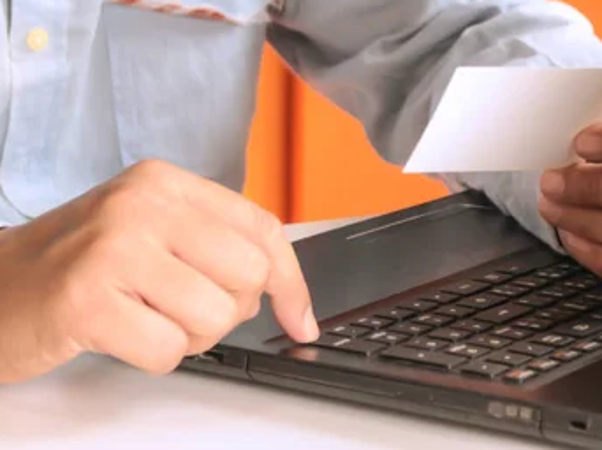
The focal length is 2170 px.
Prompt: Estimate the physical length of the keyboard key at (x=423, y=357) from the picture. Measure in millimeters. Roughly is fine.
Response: 33 mm

